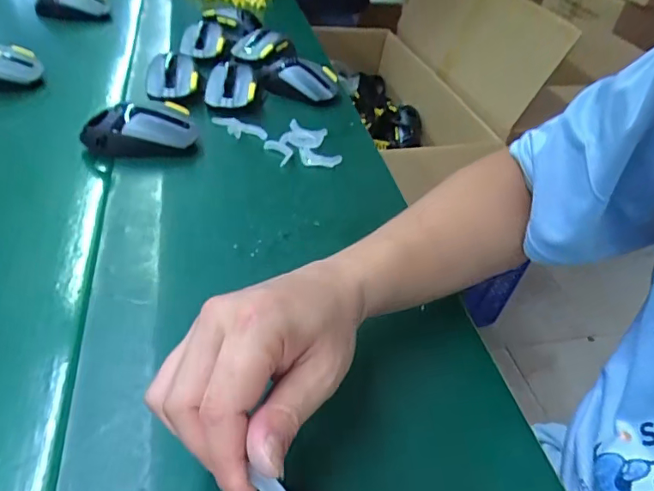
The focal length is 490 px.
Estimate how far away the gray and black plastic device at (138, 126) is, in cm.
52.3
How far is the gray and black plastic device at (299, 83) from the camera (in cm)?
68.1
